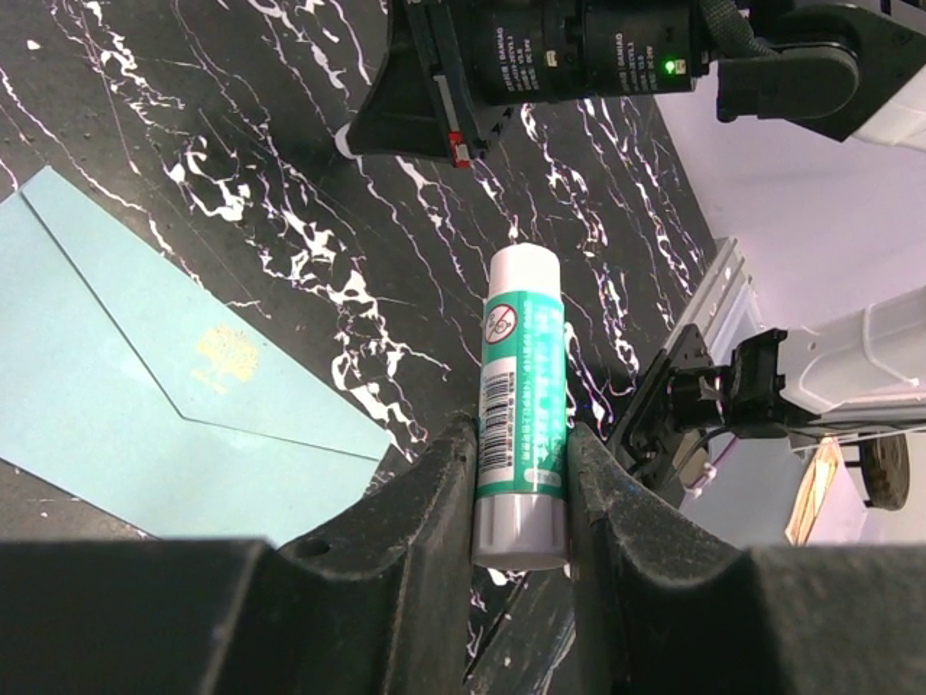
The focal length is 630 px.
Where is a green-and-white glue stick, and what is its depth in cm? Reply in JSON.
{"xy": [524, 391], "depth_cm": 13.2}
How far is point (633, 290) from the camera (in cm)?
63.1
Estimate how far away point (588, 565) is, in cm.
9.1
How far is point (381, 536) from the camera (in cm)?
7.8
